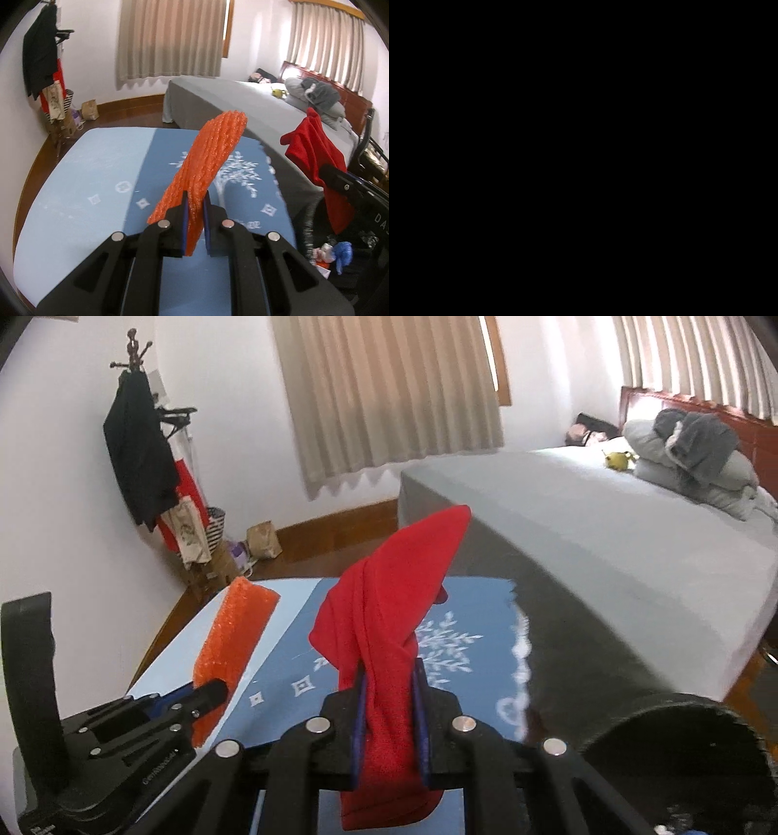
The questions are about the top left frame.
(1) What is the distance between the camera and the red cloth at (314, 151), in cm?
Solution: 11.2 centimetres
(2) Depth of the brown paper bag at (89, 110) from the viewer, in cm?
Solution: 148.1 centimetres
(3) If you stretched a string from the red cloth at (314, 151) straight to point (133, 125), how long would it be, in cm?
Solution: 168.4 centimetres
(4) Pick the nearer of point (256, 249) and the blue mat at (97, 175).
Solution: point (256, 249)
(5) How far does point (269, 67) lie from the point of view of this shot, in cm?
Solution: 228.3 centimetres
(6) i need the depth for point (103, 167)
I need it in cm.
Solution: 30.0 centimetres
